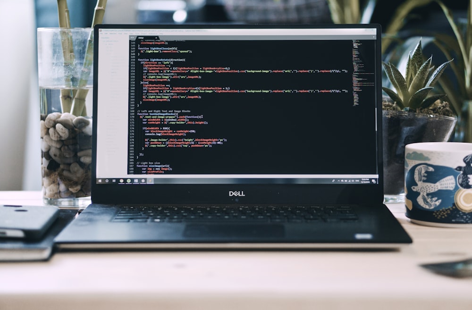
The screen bezel appears at a camera distance of 819 mm.
The laptop seen at (236, 138) has a width of 355 mm.
In reality, between the screen bezel and the laptop keyboard, the bigger object is the screen bezel.
In the real world, the longest dimension of the glass vase is about 230 mm.
